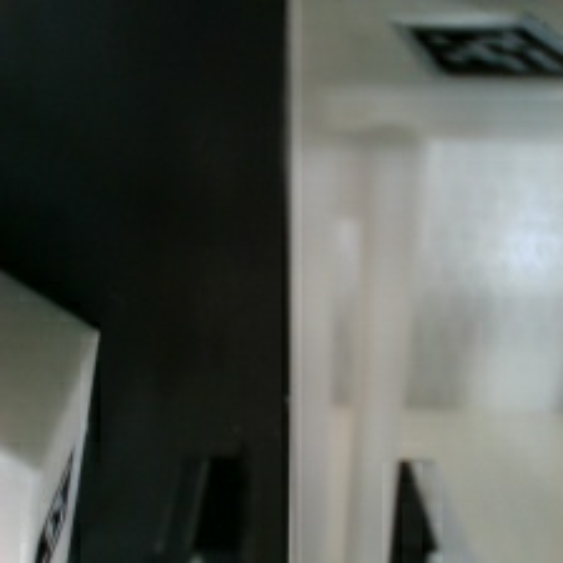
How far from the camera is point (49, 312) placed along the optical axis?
0.354ft

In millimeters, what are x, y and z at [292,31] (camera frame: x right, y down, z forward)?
(2, -32, 92)

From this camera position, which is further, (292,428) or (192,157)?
(292,428)

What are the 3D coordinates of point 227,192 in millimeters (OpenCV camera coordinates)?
(-15, -12, 100)

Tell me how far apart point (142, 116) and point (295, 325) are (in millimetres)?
51

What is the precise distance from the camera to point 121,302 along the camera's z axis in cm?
10.9

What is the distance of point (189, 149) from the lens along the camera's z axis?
98 millimetres

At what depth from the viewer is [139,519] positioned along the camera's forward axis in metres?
0.131

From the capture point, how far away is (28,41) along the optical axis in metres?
0.091

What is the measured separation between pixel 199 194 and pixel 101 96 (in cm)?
2.6

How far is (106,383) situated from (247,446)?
4.3cm

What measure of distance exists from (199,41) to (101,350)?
0.058m

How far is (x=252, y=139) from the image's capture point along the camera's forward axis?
9.7 cm

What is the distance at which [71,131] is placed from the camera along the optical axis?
0.318ft

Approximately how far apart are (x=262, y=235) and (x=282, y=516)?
0.188 ft

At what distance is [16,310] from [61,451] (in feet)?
0.080

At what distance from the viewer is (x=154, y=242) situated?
104 millimetres

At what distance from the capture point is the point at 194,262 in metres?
0.106

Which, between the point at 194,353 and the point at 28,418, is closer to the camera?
the point at 28,418

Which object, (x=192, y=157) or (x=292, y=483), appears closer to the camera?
(x=192, y=157)

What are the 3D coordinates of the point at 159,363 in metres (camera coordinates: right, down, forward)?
(-0.036, 0.014, 0.115)
